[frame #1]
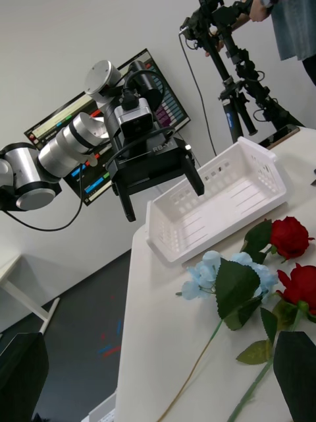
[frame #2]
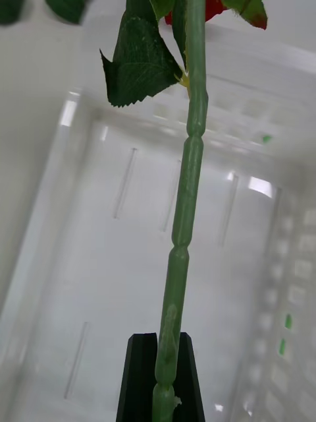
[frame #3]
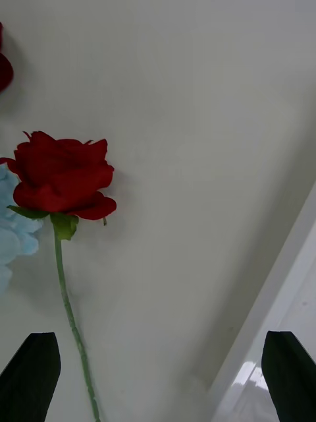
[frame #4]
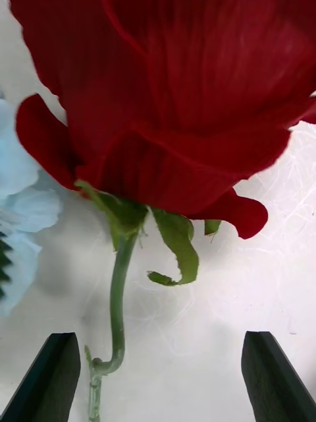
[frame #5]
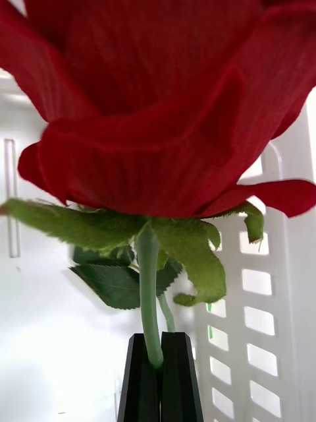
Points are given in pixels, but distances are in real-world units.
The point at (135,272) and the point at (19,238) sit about 7.7cm from each other.
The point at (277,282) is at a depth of 15.8cm.
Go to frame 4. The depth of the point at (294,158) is 11.8cm.
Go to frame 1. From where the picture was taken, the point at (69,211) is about 267.0cm away.
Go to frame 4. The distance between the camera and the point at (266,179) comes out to 11.8cm.
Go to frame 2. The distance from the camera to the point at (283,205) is 26.9cm.
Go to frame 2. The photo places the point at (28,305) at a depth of 25.3cm.
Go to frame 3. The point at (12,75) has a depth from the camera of 23.7cm.
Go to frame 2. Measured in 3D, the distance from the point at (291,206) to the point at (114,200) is 18.4cm.
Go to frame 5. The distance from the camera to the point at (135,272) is 17.2cm.
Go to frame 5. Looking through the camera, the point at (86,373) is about 17.5cm away.
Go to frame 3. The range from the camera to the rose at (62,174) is 18.5cm.
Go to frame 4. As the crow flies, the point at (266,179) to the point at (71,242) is 9.2cm.
